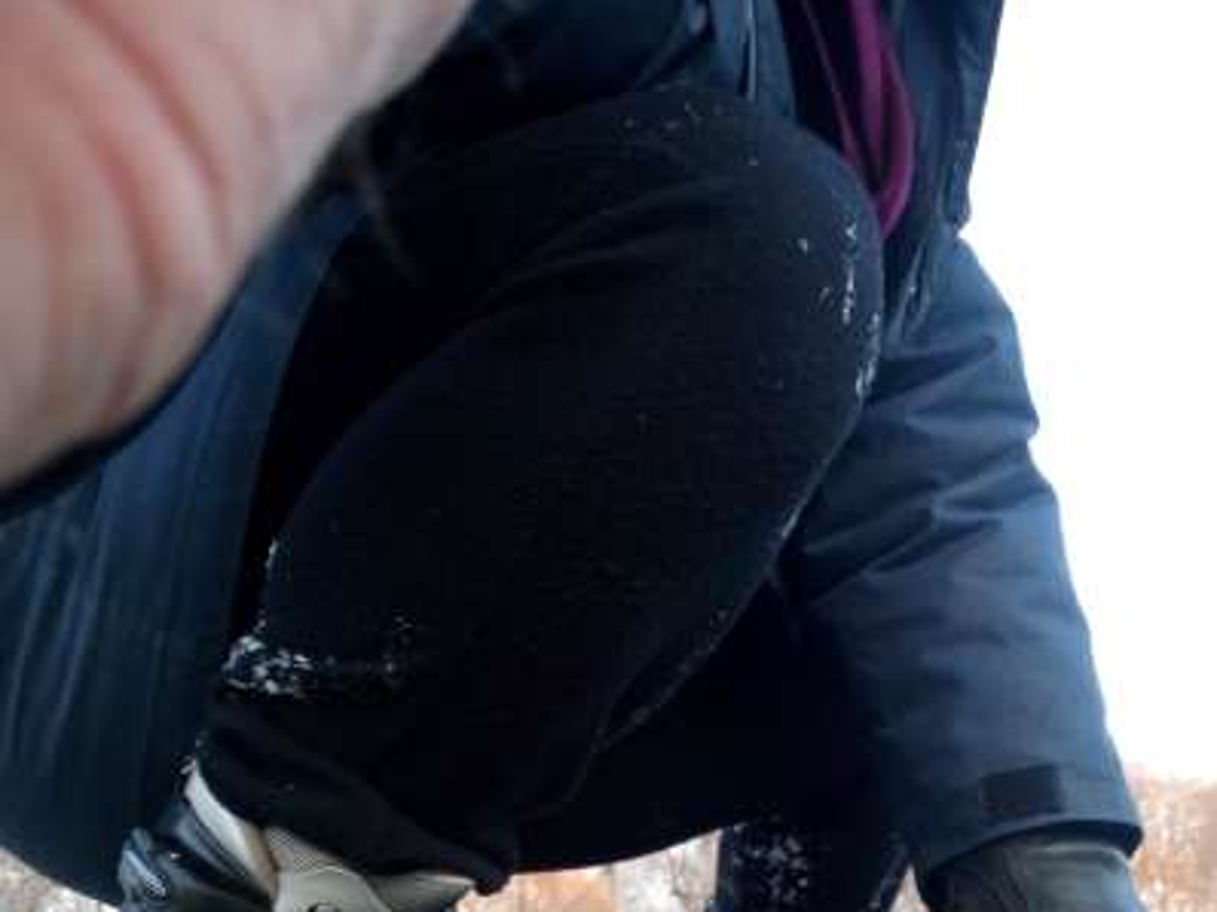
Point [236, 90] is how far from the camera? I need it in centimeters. 48.2
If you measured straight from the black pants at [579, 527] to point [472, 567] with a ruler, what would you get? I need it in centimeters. 4.3
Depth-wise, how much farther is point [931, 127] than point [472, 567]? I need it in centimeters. 16.0
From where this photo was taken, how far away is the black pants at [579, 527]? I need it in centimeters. 89.2
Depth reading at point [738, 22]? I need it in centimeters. 93.7
